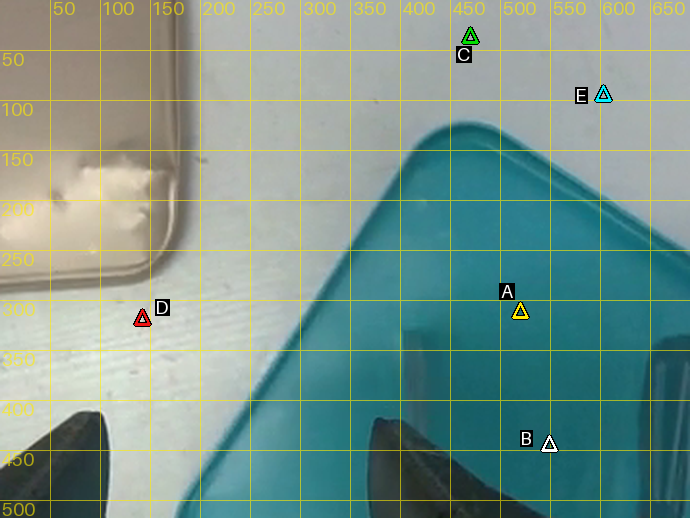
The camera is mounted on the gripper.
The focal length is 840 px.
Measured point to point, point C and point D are 6 in apart.
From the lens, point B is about 11 in away.
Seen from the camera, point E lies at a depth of 12 in.
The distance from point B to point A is 2 in.
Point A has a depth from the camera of 12 in.
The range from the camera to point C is 12 in.
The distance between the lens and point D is 12 in.
